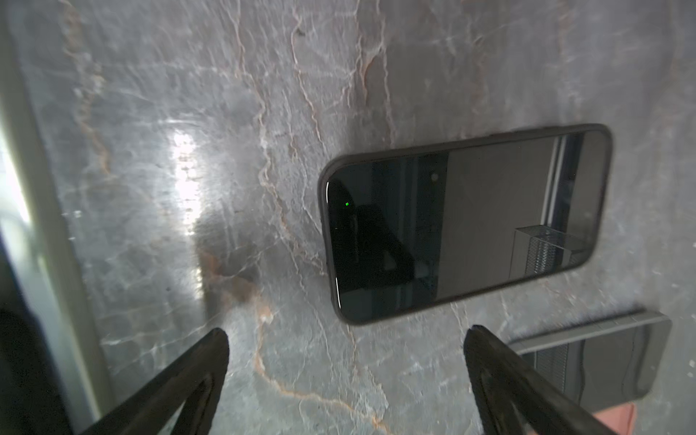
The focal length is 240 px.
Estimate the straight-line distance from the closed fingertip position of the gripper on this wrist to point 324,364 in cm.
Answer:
4.2

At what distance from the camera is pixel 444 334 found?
14.0 cm

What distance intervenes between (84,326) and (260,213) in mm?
78

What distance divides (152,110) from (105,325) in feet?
0.269

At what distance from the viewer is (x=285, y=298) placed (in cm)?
11.2

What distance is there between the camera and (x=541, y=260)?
0.431 ft

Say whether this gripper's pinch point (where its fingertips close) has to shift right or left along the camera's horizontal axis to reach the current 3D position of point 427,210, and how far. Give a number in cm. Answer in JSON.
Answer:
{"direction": "right", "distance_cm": 3.7}

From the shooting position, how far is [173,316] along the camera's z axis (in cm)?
10.2

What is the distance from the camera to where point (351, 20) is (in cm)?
9.2

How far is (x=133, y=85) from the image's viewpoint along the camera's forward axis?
0.082 meters

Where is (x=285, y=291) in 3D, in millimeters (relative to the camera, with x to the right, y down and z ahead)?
(-28, 37, 112)

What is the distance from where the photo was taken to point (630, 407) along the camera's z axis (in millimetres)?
193

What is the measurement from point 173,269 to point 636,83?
244mm

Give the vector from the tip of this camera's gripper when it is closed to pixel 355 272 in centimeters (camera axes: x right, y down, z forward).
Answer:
(0.4, -2.3, 1.6)

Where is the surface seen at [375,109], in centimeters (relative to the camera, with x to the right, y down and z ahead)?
(1.2, -3.8, 10.2)

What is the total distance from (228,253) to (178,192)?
1.14 inches

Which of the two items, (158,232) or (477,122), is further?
(477,122)

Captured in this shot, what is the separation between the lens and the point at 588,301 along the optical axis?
0.163m

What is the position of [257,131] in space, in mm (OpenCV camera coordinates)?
(-35, -27, 94)

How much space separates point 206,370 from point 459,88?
14.6 centimetres

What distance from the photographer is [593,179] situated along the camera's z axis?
125 mm

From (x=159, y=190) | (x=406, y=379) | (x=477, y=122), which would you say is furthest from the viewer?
(x=406, y=379)

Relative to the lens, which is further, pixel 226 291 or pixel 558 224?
pixel 558 224

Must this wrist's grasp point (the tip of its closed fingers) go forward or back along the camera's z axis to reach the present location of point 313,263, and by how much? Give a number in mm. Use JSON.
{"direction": "forward", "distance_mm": 18}

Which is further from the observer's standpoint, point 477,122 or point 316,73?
point 477,122

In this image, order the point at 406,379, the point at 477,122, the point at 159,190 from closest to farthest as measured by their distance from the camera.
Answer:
the point at 159,190
the point at 477,122
the point at 406,379

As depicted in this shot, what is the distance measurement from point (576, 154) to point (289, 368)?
17.2 centimetres
